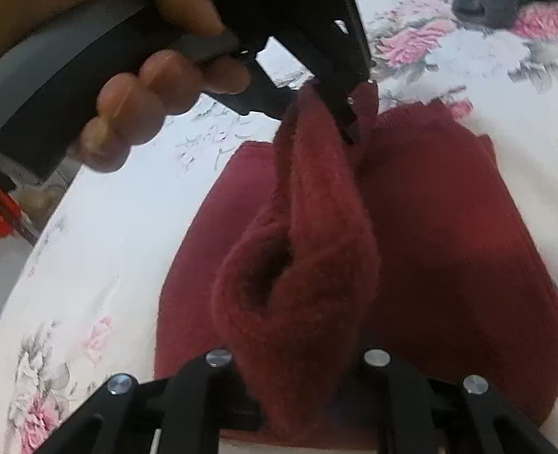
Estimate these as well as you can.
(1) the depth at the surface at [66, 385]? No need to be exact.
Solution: 282 mm
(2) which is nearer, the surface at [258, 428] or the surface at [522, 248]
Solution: the surface at [258, 428]
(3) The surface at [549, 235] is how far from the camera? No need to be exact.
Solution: 145 mm
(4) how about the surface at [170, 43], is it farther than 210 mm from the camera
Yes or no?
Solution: no
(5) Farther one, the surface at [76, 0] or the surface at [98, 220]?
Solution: the surface at [98, 220]
